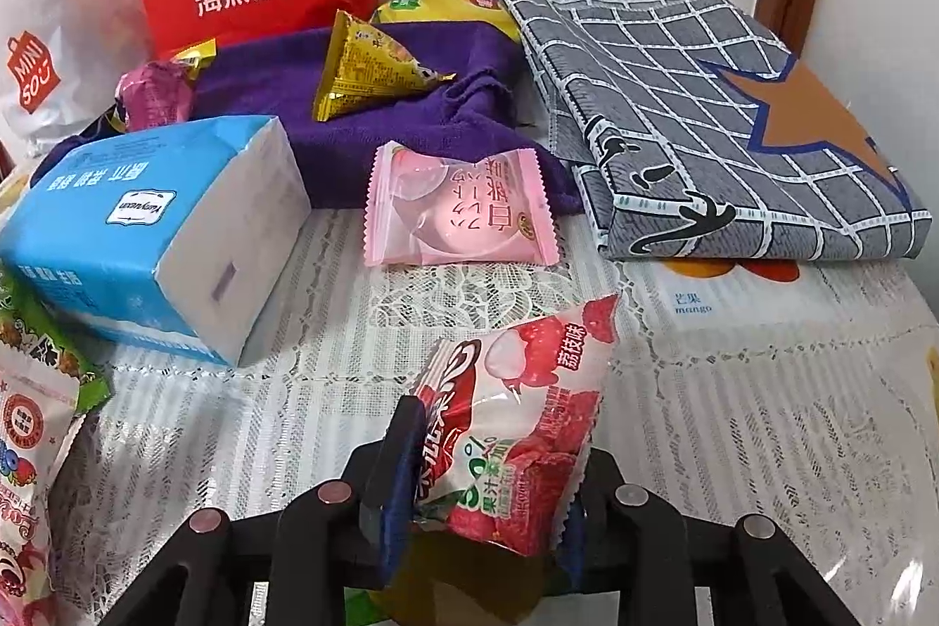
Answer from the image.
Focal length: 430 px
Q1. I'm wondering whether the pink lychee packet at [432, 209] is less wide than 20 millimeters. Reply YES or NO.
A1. NO

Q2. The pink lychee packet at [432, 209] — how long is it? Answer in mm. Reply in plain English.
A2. The span of the pink lychee packet at [432, 209] along its longest direction is 69 millimeters.

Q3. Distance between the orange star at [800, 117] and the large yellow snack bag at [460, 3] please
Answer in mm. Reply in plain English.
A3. The straight-line distance between the orange star at [800, 117] and the large yellow snack bag at [460, 3] is 294 millimeters.

